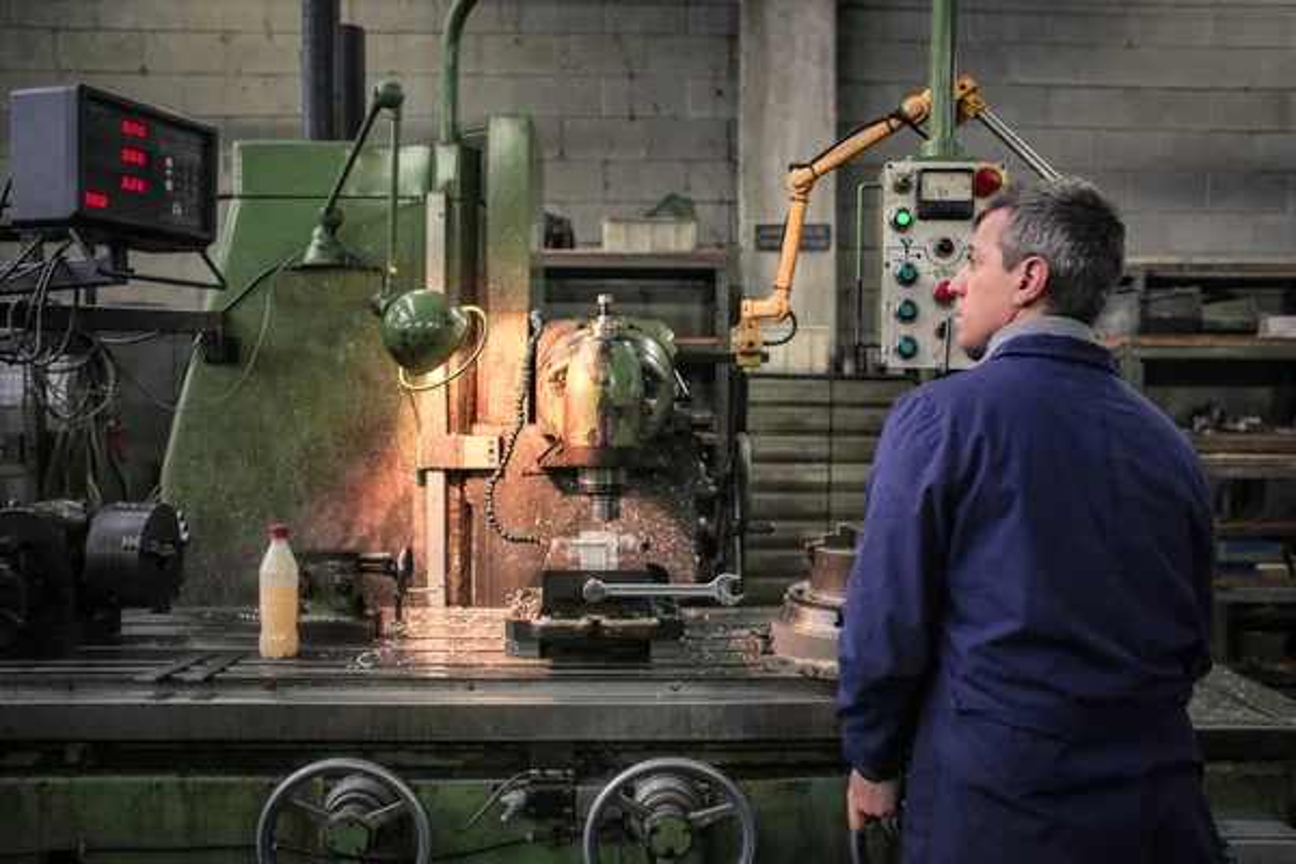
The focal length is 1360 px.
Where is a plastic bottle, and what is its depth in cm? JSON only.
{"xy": [279, 597], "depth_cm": 258.3}
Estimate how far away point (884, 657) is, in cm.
199.1
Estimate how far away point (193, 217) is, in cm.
282.9
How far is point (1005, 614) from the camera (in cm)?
195.9
